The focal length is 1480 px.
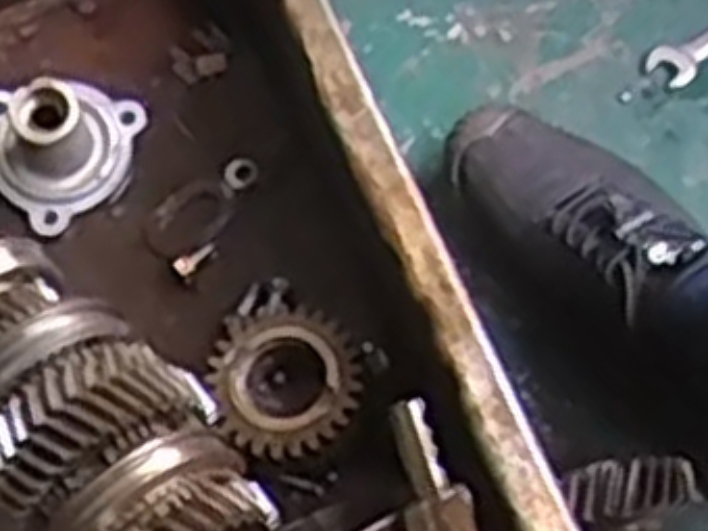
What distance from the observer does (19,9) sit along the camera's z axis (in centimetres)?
82.0

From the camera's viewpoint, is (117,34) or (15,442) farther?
(117,34)

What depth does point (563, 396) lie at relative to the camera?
73.6 centimetres

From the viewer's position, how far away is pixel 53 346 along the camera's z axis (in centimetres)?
70.1

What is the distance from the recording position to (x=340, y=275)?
2.490ft

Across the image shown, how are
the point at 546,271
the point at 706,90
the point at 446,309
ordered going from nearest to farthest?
the point at 446,309 → the point at 546,271 → the point at 706,90

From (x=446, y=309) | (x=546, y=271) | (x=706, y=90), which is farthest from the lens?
(x=706, y=90)

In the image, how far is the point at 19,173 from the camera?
0.78 metres

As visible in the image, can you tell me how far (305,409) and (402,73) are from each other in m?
0.21

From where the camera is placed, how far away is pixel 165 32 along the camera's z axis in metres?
0.80

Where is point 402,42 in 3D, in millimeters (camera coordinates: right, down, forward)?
(27, -124, 822)

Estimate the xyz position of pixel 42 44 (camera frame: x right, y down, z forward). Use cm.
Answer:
(-16.8, -12.0, 81.4)

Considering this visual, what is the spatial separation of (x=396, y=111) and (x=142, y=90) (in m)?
0.14

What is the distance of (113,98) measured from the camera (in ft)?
2.60

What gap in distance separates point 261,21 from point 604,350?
0.24 metres

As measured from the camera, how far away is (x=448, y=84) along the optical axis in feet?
2.65

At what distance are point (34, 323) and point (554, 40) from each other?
1.045 ft

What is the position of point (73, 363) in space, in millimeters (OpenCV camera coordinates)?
(-128, 45, 697)

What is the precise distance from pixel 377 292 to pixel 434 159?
8.4 cm

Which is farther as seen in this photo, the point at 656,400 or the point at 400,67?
the point at 400,67

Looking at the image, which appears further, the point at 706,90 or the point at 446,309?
the point at 706,90

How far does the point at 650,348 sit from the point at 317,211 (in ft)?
0.64
